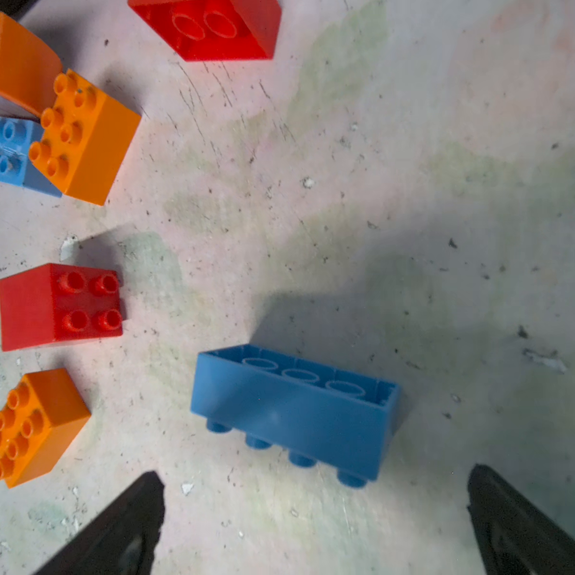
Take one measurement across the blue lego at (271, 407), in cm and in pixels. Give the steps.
True span ≈ 6.4 cm
Edges: (193, 387), (390, 439)
Apparent span = sqrt((390 - 193)^2 + (439 - 387)^2) = 204 px
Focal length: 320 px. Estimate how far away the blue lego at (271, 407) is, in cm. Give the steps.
Distance from the camera = focal length * true span / apparent span = 320 * 6.4 / 204 = 10.0 cm
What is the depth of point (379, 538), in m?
0.116
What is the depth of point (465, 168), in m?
0.109
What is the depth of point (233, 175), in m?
0.143
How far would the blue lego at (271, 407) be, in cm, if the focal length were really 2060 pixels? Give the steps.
Distance from the camera = focal length * true span / apparent span = 2060 * 6.4 / 204 = 64.6 cm
